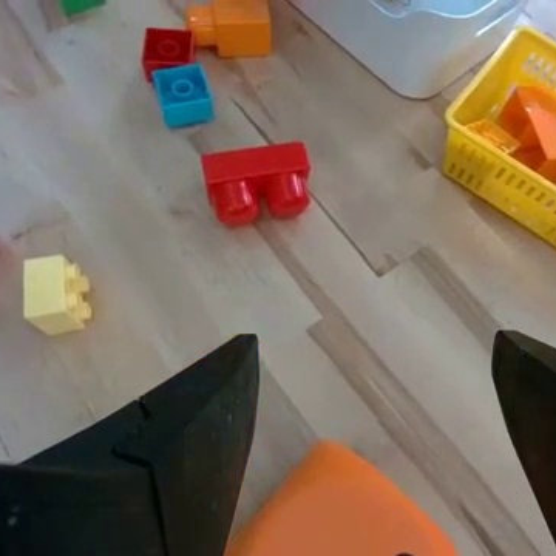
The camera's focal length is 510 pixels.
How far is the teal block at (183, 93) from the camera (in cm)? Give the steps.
Physical size ~ 3.9 cm
Endpoints: (177, 67), (191, 124)
Apparent size = sqrt((191 - 177)**2 + (124 - 67)**2) = 59 px
Distance = focal length * physical size / apparent size = 510 * 3.9 / 59 = 33.7 cm
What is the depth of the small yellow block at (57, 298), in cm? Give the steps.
Physical size ~ 4.2 cm
Endpoints: (57, 255), (57, 334)
Apparent size = 334 - 255 = 79 px
Distance = focal length * physical size / apparent size = 510 * 4.2 / 79 = 27.1 cm
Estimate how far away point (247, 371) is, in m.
0.092
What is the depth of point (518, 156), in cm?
35.3
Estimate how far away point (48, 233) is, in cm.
29.7
